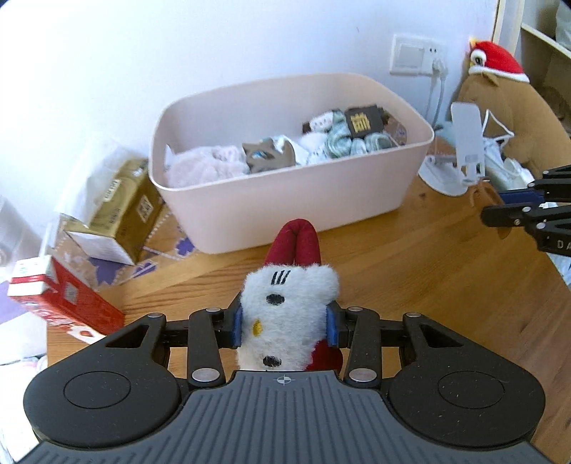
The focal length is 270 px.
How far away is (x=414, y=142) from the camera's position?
0.280m

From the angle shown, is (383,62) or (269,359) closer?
(269,359)

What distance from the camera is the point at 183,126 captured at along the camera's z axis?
0.326m

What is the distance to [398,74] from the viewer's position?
0.389 meters

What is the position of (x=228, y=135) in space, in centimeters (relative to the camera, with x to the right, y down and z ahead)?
(-7.6, -14.0, 35.5)

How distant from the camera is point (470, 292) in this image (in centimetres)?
25.9

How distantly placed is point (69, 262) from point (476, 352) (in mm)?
435

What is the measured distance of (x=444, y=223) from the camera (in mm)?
320

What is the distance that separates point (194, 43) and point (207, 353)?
359 millimetres

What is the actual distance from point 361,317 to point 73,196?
29.0 cm

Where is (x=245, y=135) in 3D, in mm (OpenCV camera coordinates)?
(-53, -141, 362)

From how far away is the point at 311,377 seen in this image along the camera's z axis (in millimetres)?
62

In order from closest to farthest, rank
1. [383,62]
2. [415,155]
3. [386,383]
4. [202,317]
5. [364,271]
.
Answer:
[386,383]
[202,317]
[415,155]
[364,271]
[383,62]

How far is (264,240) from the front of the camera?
0.282 m

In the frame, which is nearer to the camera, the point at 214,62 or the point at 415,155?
the point at 415,155

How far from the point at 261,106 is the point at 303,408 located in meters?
0.356

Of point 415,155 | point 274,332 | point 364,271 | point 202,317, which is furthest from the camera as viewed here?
point 364,271

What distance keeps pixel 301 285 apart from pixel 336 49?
37.4cm

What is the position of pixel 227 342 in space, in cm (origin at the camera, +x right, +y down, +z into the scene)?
(-2.3, 4.3, 10.3)

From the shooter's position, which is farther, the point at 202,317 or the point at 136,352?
the point at 202,317

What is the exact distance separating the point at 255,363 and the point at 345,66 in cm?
42.3

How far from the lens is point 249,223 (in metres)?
0.250

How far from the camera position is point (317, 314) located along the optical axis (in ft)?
0.406
